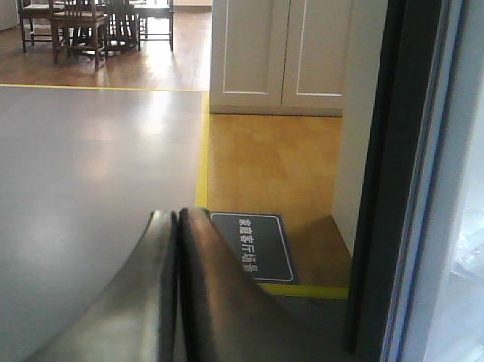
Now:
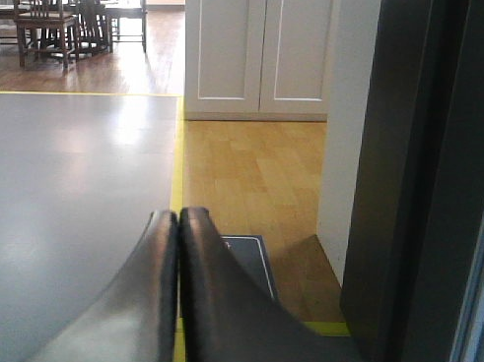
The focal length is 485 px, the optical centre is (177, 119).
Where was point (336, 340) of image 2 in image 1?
[345, 303]
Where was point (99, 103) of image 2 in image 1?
[128, 97]
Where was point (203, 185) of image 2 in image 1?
[227, 171]
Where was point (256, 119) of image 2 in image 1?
[278, 113]
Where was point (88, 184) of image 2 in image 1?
[120, 168]
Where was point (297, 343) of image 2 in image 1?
on the gripper
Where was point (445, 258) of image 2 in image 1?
[399, 164]
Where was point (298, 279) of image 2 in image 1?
[313, 253]
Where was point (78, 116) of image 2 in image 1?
[109, 108]
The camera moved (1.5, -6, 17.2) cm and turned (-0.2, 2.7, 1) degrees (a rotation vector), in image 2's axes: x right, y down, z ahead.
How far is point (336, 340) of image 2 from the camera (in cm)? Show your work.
Match in image 1: (345, 303)
Lens distortion: small
Corrected for the turn = (345, 303) rotated by (0.2, -2.7, -1) degrees = (323, 296)
Disparity in y = 296 - 340 = -44 px
Pixels from centre = 296 - 119 = 177 px
Depth = (focal length × move down - pixels from centre × move ahead) / disparity = (485 × (-6) - 177 × 17.2) / (-44) = (-2910 - 3044.4) / (-44) = -5954.4 / (-44) = 135.3 cm
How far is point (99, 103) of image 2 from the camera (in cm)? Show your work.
Match in image 1: (128, 97)
Lens distortion: small
Corrected for the turn = (128, 97) rotated by (0.2, -2.7, -1) degrees = (104, 96)
Disparity in y = 96 - 103 = -7 px, too small to triangulate
Depth ≈ 338.1 cm
